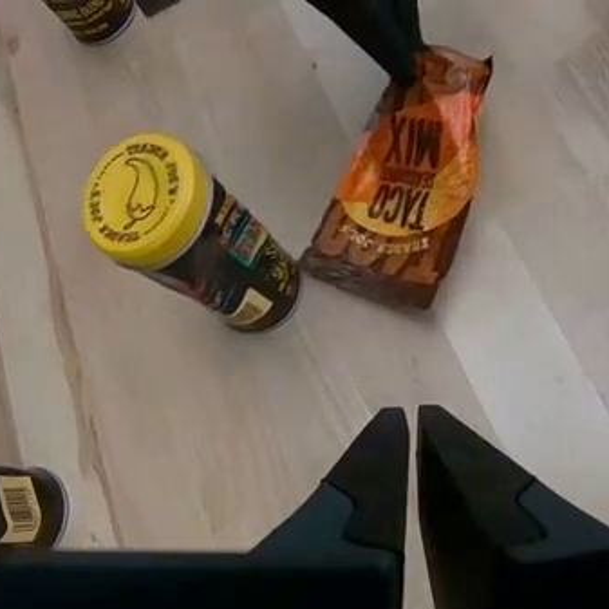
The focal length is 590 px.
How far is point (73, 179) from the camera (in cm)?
36.0
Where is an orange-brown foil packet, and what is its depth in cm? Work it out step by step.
Location: (384, 244)
Edge pixels: (360, 296), (474, 60)
Apparent size = sqrt((474 - 360)^2 + (296 - 60)^2) = 262 px
Real size: about 12.3 cm
Depth = focal length * real size / apparent size = 590 * 12.3 / 262 = 27.7 cm
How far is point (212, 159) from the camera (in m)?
0.34
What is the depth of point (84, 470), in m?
0.30
